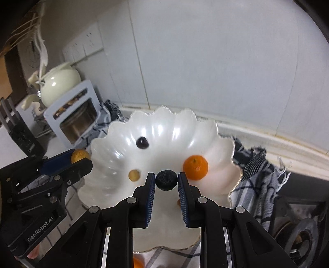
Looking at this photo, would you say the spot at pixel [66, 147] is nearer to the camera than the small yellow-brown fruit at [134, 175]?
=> no
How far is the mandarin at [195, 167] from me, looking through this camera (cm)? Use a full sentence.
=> Measured from the camera, the mandarin at [195, 167] is 20.9 centimeters away.
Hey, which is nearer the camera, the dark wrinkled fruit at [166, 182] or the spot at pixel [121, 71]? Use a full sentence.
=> Of the spot at pixel [121, 71] and the dark wrinkled fruit at [166, 182], the one nearer the lens is the dark wrinkled fruit at [166, 182].
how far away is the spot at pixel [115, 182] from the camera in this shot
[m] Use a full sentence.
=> The spot at pixel [115, 182] has a depth from the camera of 0.233 meters.
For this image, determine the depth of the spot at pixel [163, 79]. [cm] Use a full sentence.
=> From where the picture was taken, the spot at pixel [163, 79] is about 26.2 centimeters away.
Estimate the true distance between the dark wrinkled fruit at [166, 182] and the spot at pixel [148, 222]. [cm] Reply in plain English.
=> Straight-line distance, the dark wrinkled fruit at [166, 182] to the spot at pixel [148, 222]: 4.7 centimeters.
